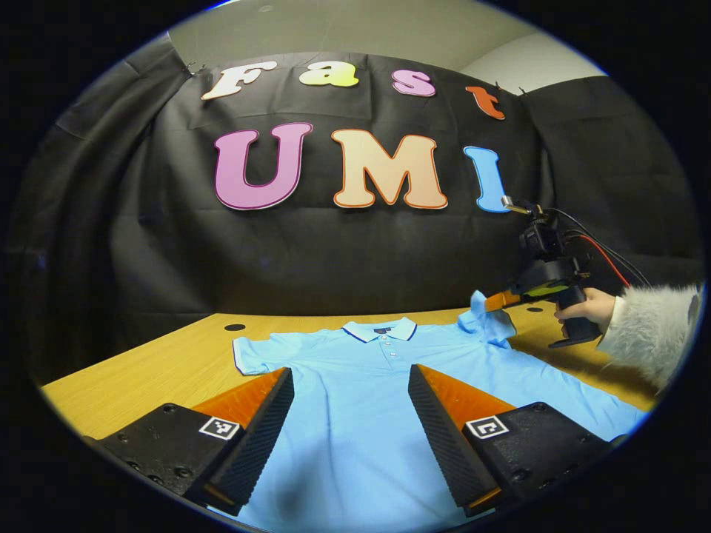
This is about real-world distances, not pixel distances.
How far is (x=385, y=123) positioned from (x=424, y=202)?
0.329 m

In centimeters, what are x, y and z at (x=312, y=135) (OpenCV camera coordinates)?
(-12.8, -44.7, 60.3)

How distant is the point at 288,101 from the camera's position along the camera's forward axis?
1.946 feet

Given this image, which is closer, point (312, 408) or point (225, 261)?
point (312, 408)

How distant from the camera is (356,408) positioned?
0.207 metres

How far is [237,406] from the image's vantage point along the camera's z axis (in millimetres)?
83

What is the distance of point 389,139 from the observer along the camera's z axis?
0.622 meters

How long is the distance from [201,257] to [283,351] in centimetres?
43.2

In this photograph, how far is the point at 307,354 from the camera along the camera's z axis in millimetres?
349

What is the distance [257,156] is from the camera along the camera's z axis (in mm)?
588

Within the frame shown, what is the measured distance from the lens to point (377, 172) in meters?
0.616

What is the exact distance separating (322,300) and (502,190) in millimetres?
705

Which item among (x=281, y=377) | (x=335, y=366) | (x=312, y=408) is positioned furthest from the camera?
(x=335, y=366)

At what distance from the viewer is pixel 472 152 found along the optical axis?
646 millimetres

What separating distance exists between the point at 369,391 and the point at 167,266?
698 millimetres

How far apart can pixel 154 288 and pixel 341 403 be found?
0.725 m

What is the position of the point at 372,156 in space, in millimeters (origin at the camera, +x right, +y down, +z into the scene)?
(51, -361, 616)

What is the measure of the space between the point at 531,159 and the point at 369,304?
2.995 ft

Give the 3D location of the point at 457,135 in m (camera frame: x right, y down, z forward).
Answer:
(0.350, -0.512, 0.643)

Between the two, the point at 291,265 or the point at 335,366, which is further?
the point at 291,265

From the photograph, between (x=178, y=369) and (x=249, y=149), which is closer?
(x=178, y=369)

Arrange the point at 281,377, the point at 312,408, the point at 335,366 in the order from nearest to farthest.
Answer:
the point at 281,377 → the point at 312,408 → the point at 335,366

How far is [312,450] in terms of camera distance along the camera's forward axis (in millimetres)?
139
